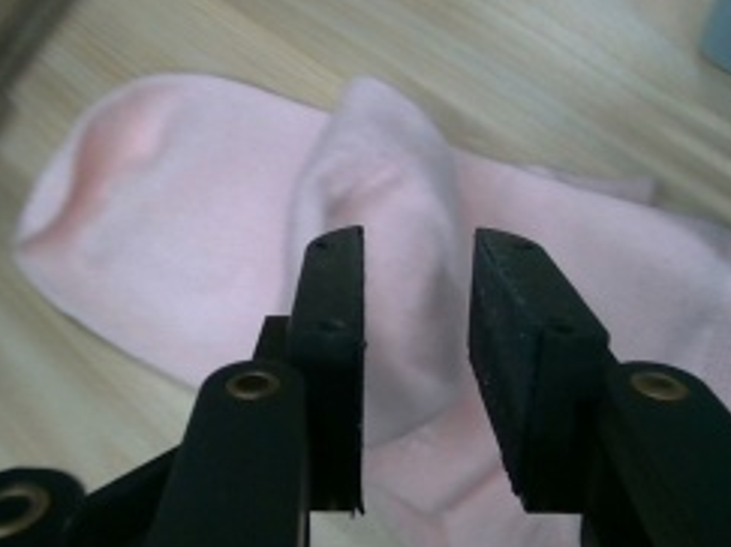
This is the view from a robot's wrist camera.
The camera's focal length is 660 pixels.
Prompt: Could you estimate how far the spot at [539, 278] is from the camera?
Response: 84 mm.

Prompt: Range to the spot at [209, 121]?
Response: 183 mm.

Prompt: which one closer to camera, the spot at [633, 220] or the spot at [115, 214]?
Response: The spot at [633, 220].

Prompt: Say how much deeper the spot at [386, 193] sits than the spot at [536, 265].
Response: 39 mm.

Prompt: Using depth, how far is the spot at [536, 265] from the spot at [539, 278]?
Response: 3 mm.

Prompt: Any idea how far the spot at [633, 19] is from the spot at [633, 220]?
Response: 50 mm.

